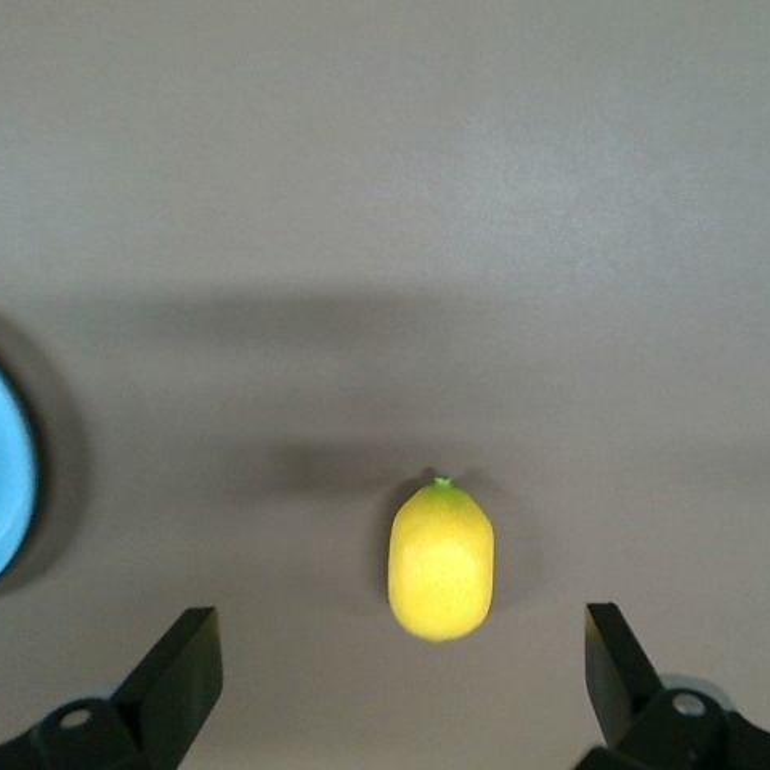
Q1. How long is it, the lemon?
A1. approximately 0.085 m

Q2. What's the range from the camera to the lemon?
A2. approximately 0.311 m

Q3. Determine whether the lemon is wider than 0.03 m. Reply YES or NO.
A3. YES

